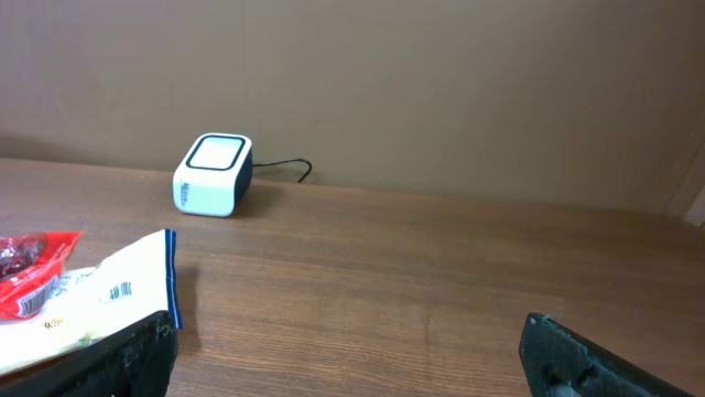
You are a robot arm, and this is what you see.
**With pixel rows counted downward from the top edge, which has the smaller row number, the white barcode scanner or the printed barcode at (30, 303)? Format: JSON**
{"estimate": "the white barcode scanner"}

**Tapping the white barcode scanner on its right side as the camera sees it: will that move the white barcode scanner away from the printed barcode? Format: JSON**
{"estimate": "no"}

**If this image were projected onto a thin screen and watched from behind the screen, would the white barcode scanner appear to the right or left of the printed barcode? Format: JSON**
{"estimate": "left"}

